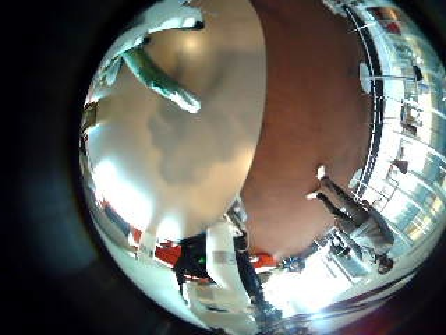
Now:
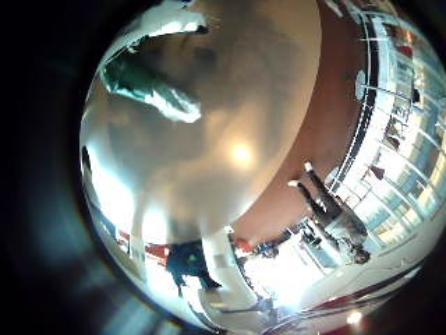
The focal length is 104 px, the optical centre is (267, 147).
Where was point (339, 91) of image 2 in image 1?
[344, 88]
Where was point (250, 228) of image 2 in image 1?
[272, 241]
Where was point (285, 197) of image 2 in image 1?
[306, 207]
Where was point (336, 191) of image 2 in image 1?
[363, 195]
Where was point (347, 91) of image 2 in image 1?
[353, 87]
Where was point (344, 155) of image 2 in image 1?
[366, 154]
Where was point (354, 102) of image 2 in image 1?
[363, 97]
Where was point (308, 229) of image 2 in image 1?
[336, 239]
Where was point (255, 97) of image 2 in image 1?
[213, 98]
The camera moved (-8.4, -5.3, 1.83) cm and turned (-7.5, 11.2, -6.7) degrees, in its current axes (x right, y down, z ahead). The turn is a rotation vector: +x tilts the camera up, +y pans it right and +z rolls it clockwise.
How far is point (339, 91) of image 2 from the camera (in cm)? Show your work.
In image 1: (344, 88)
Lens distortion: too large to triangulate
Depth by eye ≈ 122.1 cm
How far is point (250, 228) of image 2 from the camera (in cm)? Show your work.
In image 1: (272, 241)
Lens distortion: too large to triangulate
Depth by eye ≈ 196.7 cm
